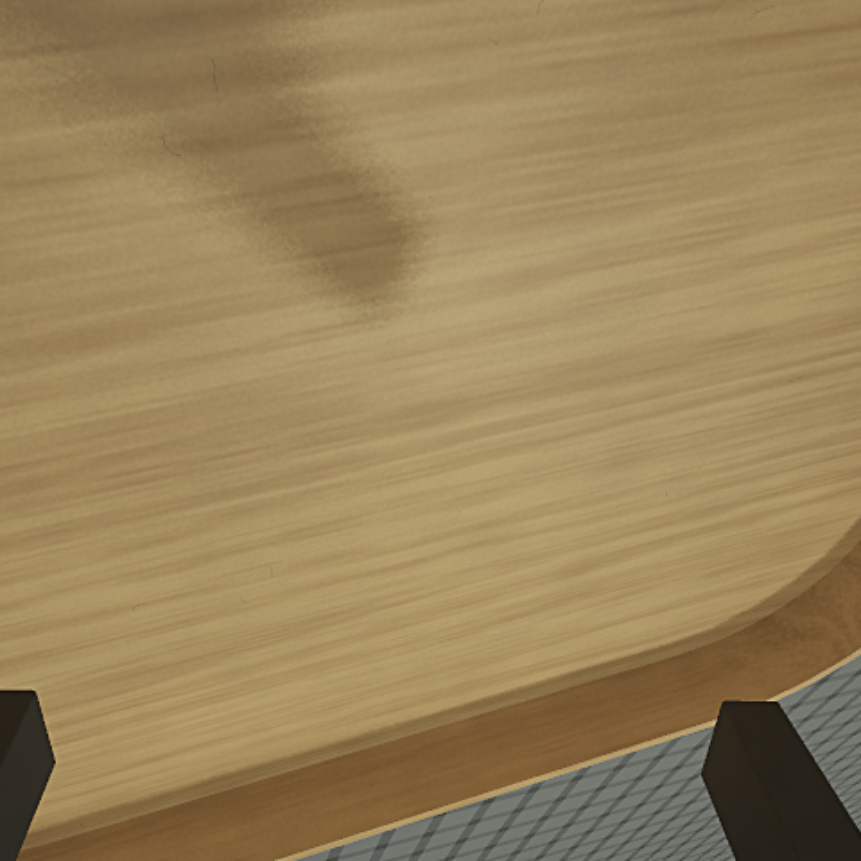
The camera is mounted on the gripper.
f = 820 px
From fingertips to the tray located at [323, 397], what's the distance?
5.4 cm
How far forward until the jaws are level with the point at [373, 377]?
4.4 cm
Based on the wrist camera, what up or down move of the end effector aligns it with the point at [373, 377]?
up: 3.5 cm
